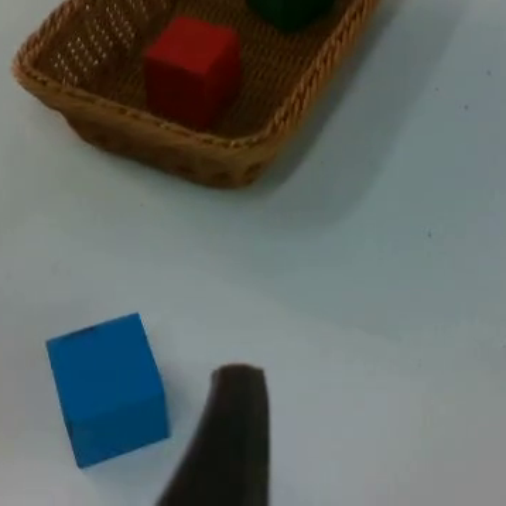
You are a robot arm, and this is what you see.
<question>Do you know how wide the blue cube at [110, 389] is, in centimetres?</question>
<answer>Around 4.9 cm, I'd say.</answer>
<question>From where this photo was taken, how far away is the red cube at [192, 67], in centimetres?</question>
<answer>Its depth is about 55.9 cm.</answer>
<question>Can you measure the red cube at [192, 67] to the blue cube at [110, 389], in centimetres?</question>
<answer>Looks like 22.9 cm.</answer>
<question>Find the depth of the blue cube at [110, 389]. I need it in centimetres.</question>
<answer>Looks like 42.0 cm.</answer>
